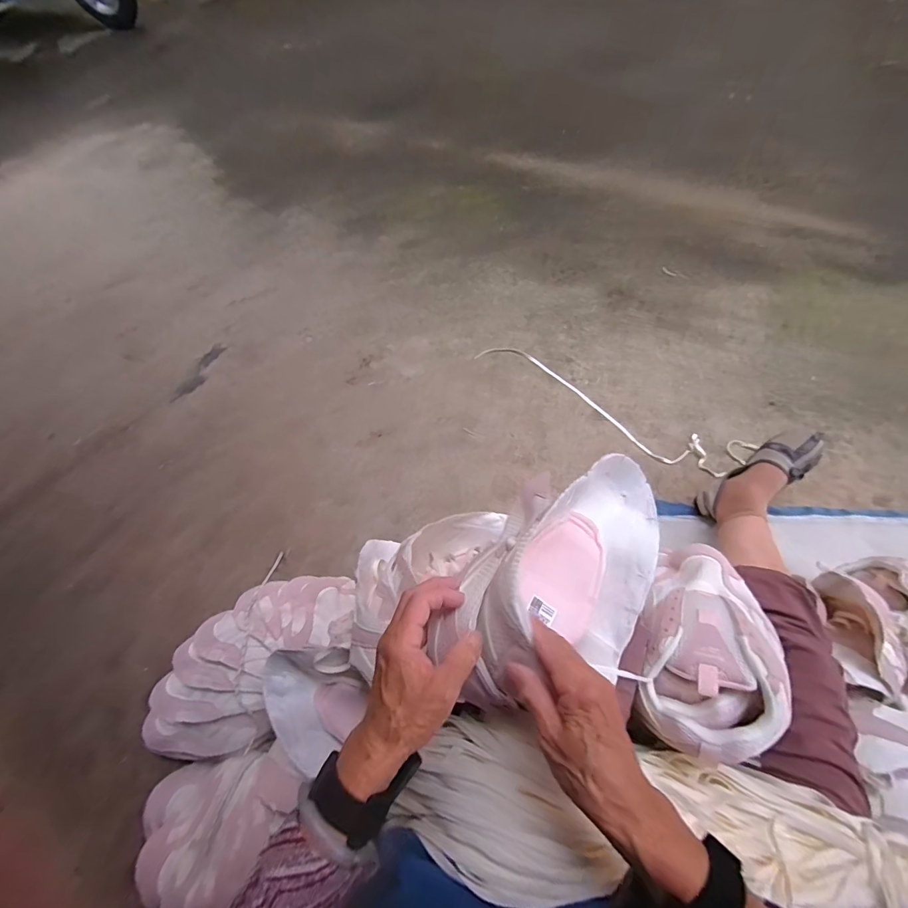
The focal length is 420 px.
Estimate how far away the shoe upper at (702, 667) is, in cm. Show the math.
Endpoints: (713, 547), (713, 761)
Physical span ≈ 22.6 cm
Span in the image = 761 - 547 = 214 px
Distance = focal length * physical span / span in the image = 420 * 22.6 / 214 = 44.4 cm
